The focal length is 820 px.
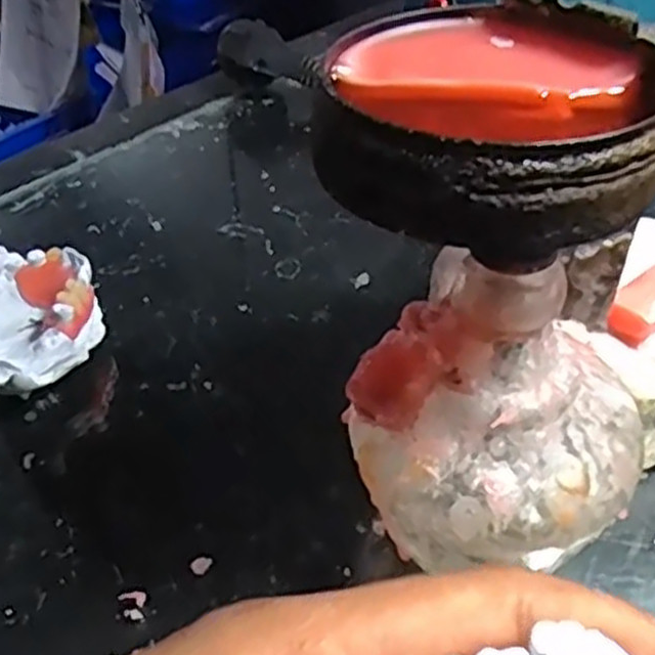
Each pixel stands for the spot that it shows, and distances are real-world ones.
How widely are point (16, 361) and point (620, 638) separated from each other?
0.702ft

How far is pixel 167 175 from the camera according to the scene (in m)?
0.396

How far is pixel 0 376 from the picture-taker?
275 millimetres

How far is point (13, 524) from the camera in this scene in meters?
0.252

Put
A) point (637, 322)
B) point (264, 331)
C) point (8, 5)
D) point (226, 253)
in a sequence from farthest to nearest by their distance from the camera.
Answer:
point (8, 5) → point (226, 253) → point (264, 331) → point (637, 322)

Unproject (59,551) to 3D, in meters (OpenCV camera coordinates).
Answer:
(-0.080, 0.067, 0.245)

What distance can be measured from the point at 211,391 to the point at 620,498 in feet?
0.473

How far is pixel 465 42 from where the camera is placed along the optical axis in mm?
193

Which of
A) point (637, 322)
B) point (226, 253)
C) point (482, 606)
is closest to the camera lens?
point (482, 606)

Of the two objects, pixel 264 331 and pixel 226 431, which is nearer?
pixel 226 431

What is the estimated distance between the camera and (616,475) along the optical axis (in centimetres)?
19.9

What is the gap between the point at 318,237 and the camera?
358 mm

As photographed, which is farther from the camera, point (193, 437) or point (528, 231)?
point (193, 437)

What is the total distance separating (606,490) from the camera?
196 millimetres

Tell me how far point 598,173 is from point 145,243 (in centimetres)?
24.8

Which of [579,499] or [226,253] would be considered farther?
[226,253]

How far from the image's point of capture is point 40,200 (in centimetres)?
38.4

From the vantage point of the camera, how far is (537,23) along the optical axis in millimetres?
188

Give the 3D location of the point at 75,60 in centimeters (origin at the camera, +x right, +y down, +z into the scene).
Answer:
(-19.8, -20.9, 63.2)

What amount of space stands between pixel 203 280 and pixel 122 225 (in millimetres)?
57

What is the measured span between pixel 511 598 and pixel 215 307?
20.5 cm

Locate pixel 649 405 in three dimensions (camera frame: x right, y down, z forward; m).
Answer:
(0.093, 0.023, 0.242)

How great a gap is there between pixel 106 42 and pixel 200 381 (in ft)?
1.630
